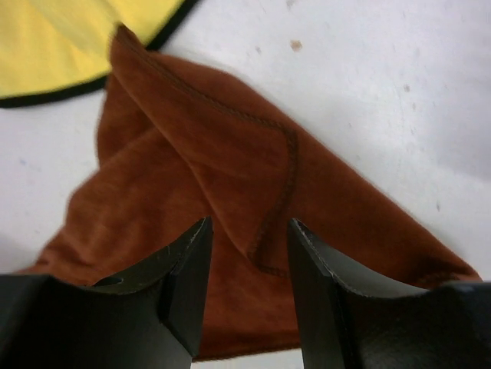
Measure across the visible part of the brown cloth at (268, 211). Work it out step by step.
True size ≈ 17.2 cm
Edge pixels: (201, 343), (308, 134)
Size in the image = √((308 − 201)² + (343 − 134)²) = 235 px
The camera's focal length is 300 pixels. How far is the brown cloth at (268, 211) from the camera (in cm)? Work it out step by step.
Distance from the camera = focal length × true size ÷ size in the image = 300 × 17.2 ÷ 235 = 22.0 cm
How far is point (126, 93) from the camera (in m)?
0.215
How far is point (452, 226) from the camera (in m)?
0.184
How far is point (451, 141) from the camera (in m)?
0.176
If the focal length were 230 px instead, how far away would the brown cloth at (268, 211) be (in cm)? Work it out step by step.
Distance from the camera = focal length × true size ÷ size in the image = 230 × 17.2 ÷ 235 = 16.8 cm
